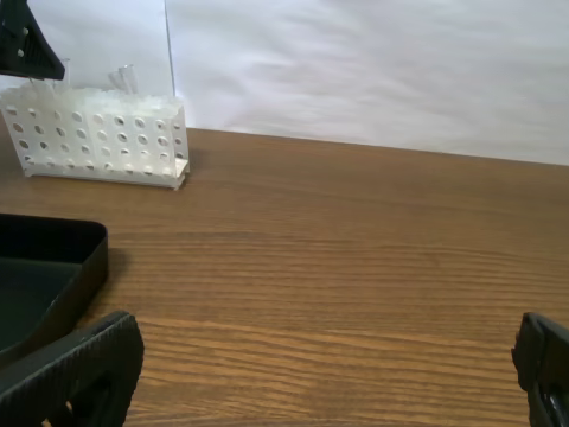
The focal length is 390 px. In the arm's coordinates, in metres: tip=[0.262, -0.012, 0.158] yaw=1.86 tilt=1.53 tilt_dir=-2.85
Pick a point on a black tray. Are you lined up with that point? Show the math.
Black tray: at (26, 260)
Where the gripper would land if lowered vertically: below the image
Gap right in the image ≈ -0.251 m
Gap up in the image ≈ 0.193 m
Image right, in the arm's axes = (cos(yaw), sin(yaw)) = (cos(1.86), sin(1.86)) = (-0.285, 0.958)
Image up, in the arm's axes = (-sin(yaw), cos(yaw)) = (-0.958, -0.285)
Move = gap right × image right + gap up × image up = -0.251 × (-0.285, 0.958) + 0.193 × (-0.958, -0.285) = (-0.113, -0.295) m
New position = tip + move = (0.262, -0.012) + (-0.113, -0.295) = (0.149, -0.307) m
Distance to move = √((-0.113)² + (-0.295)²) = 0.316 m
Lined up (within 0.02 m)? 0.316 ≥ 0.02, so no
